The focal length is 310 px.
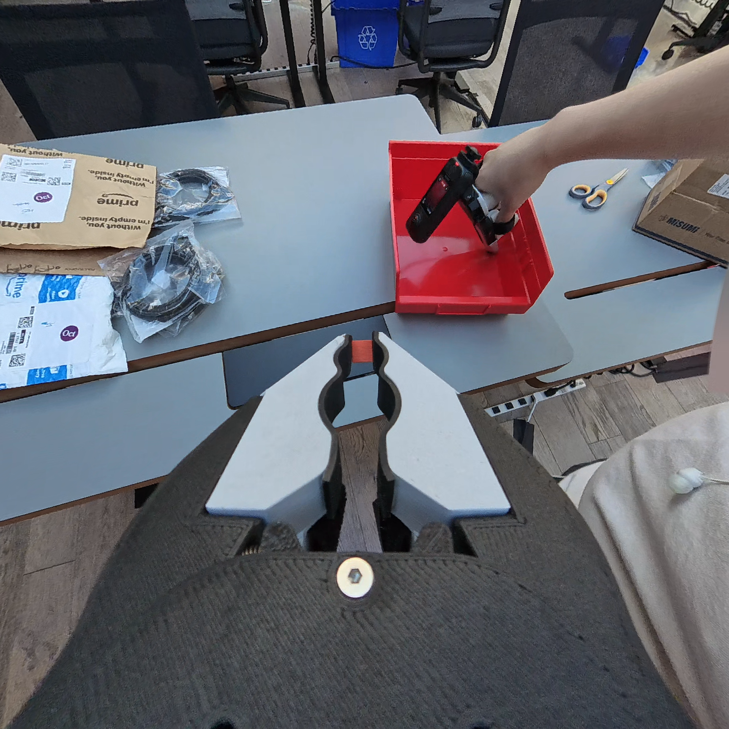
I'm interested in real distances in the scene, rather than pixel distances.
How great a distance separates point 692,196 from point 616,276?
19.7 centimetres

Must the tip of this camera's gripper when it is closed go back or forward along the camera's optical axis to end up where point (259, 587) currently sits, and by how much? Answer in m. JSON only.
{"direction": "back", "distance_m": 0.104}

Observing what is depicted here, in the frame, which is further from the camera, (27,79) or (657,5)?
(657,5)

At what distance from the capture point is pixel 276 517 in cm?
6.4

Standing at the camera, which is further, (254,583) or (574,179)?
(574,179)

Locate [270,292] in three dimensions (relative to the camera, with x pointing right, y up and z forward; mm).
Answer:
(-156, 120, 507)

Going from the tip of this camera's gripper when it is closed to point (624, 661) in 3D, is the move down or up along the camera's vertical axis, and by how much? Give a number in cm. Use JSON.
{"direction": "down", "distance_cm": 5.7}

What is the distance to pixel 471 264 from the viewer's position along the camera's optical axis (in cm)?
54.0

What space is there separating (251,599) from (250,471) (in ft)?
0.094

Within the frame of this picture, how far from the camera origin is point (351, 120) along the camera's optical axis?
0.706m

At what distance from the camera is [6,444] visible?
39.8 cm

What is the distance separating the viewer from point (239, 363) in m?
0.455

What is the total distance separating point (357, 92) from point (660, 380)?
106.80 inches

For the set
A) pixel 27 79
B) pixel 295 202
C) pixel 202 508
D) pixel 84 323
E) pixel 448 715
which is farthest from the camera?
pixel 27 79

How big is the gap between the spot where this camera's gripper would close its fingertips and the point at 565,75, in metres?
1.329

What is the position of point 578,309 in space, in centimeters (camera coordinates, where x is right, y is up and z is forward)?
(44.5, 11.4, 63.5)

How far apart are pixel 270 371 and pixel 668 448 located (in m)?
0.448

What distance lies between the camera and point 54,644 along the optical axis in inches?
38.42

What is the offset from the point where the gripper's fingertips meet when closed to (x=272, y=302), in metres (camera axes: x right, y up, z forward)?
(-0.149, 0.086, 0.346)

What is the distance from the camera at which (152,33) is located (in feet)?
2.149

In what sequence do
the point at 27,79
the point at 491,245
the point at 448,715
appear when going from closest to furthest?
the point at 448,715 < the point at 491,245 < the point at 27,79

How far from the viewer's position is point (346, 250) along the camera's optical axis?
54.8 cm

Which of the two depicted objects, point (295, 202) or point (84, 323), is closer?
point (84, 323)

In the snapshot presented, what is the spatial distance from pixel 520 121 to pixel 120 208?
1.178m

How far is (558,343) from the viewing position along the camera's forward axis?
0.483 meters

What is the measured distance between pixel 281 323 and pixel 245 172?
37.1 centimetres

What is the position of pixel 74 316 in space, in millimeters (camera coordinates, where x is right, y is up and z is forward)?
(-417, 69, 440)
